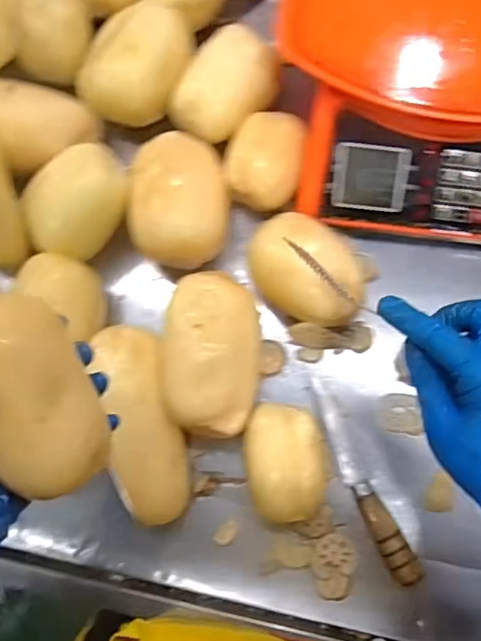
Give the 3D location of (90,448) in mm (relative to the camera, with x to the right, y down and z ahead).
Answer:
(-90, 80, 347)

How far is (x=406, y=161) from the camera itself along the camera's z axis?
509 mm

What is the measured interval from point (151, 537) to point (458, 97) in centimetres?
48.4

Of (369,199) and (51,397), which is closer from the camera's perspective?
(51,397)

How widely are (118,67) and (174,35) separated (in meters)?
0.060

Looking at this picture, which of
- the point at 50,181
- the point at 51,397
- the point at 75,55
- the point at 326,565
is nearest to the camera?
the point at 51,397

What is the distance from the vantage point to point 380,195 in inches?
20.61

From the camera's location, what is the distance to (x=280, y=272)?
0.495 meters

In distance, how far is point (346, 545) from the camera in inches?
18.91

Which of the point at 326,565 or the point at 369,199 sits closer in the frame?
the point at 326,565

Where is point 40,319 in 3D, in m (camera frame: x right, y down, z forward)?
(-0.114, 0.001, 0.343)

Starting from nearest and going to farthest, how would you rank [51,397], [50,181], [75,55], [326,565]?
[51,397] < [326,565] < [50,181] < [75,55]

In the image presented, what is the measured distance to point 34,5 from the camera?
57.0 cm

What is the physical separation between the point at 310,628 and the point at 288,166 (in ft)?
1.374

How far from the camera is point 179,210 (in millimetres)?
516

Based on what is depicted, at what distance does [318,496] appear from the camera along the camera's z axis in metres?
0.465

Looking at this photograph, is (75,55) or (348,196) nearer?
(348,196)

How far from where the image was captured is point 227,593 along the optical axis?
0.487m

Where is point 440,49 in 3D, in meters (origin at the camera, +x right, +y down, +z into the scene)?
(0.175, -0.233, 0.492)

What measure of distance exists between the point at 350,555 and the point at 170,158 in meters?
0.398

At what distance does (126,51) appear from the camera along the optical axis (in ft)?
1.788

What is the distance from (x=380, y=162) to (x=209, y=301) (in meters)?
0.202

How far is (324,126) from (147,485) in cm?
34.7
